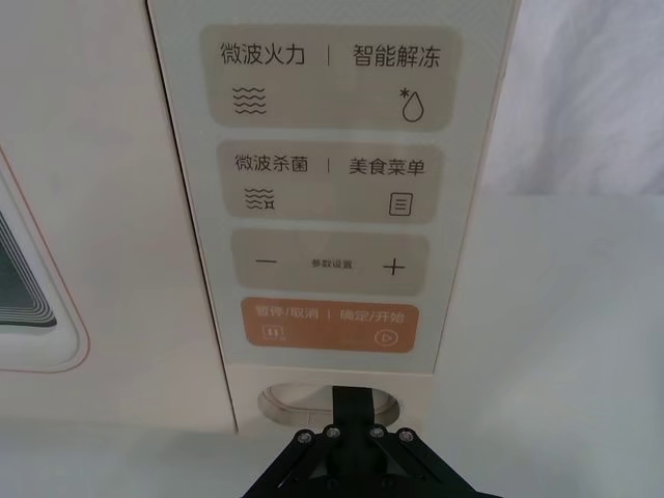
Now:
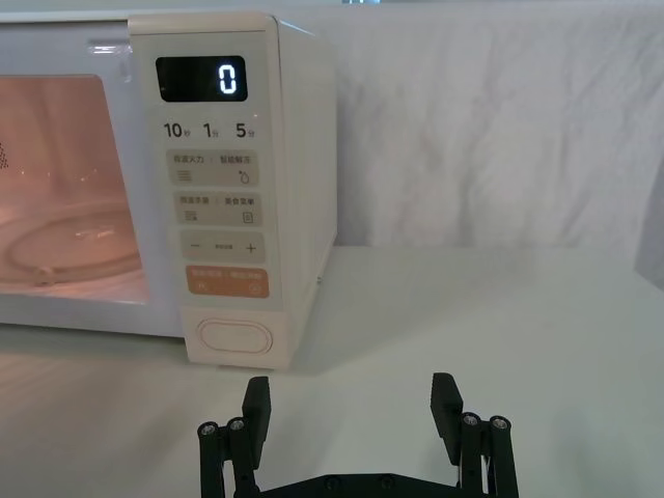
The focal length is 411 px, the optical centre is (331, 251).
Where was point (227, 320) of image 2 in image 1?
[320, 385]
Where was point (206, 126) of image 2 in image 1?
out of view
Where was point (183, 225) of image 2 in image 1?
[240, 219]
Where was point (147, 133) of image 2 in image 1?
out of view
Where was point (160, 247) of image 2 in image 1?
[185, 263]
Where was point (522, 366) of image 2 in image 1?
out of view
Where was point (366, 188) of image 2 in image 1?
hidden
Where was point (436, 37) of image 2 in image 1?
out of view
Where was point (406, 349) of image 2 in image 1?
[565, 378]
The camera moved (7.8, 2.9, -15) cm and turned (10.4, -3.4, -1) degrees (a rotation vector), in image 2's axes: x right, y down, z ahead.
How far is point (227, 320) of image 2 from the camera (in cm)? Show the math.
Match in image 1: (320, 385)
Lens distortion: small
With the camera's turn undone = (320, 385) rotated by (-10.4, 3.4, 1) degrees = (341, 474)
Parallax in y = 474 - 320 = 154 px
Pixels from centre = 474 - 251 = 223 px
Depth = (focal length * move down - pixels from centre * move ahead) / parallax = (411 * 2.9 - 223 * (-15)) / 154 = (1191.9 - (-3345)) / 154 = 4536.9 / 154 = 29.5 cm
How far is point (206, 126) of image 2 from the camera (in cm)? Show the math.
Match in image 1: out of view, so can't triangulate
Depth ~ 23.9 cm
